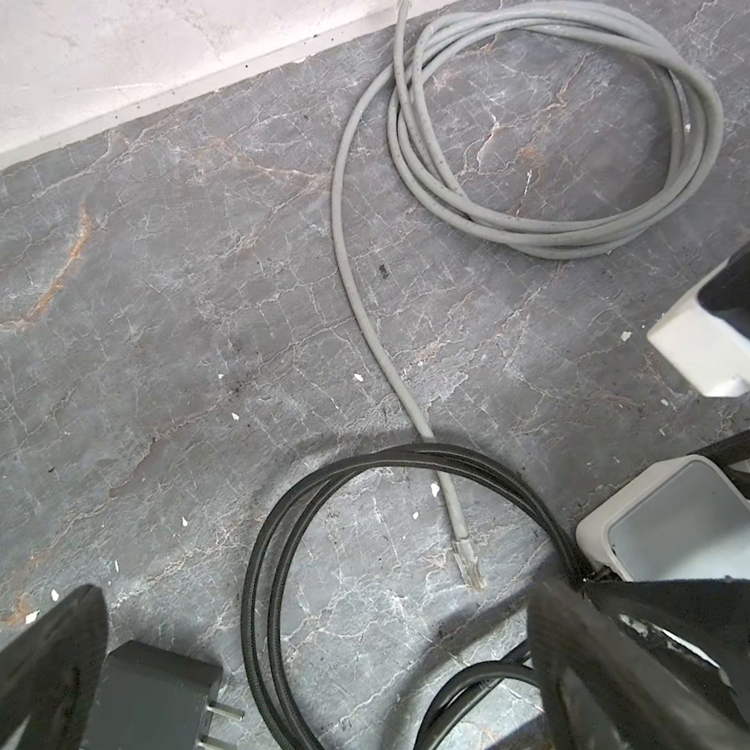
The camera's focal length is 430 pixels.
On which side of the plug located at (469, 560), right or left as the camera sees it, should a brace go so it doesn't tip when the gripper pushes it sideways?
right
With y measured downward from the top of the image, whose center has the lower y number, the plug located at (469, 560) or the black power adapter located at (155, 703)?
the plug
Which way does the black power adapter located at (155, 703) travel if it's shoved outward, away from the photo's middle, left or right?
left
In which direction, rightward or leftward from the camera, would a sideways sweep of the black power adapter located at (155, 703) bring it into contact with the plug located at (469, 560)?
rightward
